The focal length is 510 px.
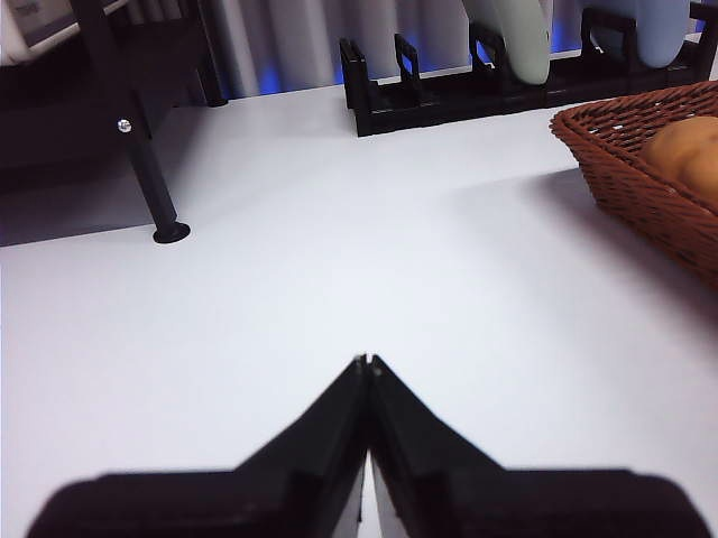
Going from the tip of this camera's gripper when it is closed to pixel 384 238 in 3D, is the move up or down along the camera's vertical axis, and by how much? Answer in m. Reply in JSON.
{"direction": "up", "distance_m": 0.051}

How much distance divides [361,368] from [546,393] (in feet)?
0.54

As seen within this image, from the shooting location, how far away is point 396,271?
1.144ft

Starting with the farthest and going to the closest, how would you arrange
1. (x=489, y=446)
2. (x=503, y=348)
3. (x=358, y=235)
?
1. (x=358, y=235)
2. (x=503, y=348)
3. (x=489, y=446)

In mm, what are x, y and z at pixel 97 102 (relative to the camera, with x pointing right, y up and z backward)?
(-180, 111, -340)

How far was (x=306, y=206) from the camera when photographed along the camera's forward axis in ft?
1.45

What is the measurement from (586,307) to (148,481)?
0.950 ft

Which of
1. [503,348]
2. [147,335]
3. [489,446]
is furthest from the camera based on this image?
[147,335]

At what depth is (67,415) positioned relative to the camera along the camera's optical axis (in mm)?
271

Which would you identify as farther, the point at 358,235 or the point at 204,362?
the point at 358,235

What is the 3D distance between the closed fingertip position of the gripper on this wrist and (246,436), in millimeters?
142

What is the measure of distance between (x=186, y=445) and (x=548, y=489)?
230 mm

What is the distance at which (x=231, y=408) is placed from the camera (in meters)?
0.26

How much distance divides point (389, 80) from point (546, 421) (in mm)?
618

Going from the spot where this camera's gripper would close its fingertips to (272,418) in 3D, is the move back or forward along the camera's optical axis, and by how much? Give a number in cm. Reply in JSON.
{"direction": "forward", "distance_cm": 12.4}

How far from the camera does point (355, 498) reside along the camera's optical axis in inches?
4.19

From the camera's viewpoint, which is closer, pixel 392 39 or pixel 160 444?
pixel 160 444

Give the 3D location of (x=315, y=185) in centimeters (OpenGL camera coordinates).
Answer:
(-4.8, 7.8, -47.3)

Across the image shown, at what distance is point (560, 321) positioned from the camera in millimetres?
294

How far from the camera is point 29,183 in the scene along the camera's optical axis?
544 mm

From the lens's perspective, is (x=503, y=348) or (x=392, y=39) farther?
(x=392, y=39)

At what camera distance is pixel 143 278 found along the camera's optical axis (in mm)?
373

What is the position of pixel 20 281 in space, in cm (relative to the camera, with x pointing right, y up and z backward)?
(-26.1, -0.9, -38.5)

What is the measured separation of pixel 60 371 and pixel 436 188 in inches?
12.19

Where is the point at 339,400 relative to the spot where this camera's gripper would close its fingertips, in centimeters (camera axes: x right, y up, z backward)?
(-0.6, 0.1, 3.1)

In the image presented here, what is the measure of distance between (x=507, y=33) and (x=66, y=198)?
0.47m

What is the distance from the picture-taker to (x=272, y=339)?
30.5 cm
